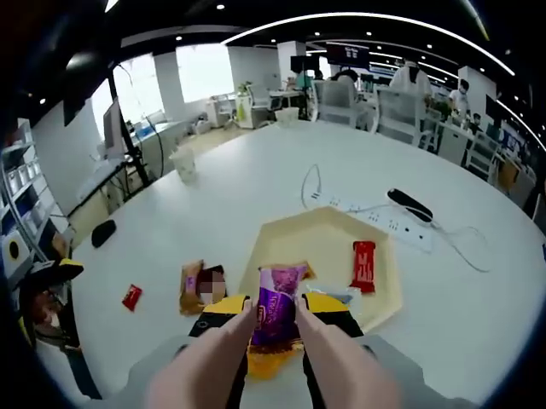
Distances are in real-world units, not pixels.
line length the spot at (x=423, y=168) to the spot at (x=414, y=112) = 110 centimeters
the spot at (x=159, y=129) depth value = 170 centimeters
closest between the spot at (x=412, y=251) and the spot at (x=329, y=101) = the spot at (x=412, y=251)
